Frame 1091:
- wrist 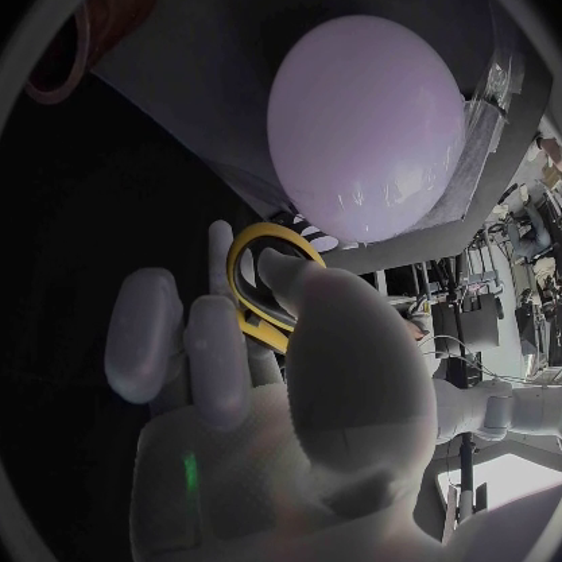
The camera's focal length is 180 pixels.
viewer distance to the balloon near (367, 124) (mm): 79
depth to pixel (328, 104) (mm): 85
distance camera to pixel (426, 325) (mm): 1266
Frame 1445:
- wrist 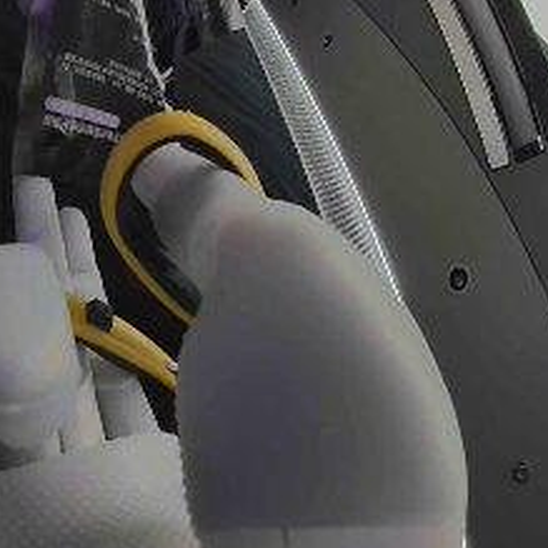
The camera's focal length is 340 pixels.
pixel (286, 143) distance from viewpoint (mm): 1847
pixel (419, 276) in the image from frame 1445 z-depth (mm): 1408
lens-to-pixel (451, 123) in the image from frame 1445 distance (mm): 1429
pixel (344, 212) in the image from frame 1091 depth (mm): 123
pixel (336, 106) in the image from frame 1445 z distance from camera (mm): 1804
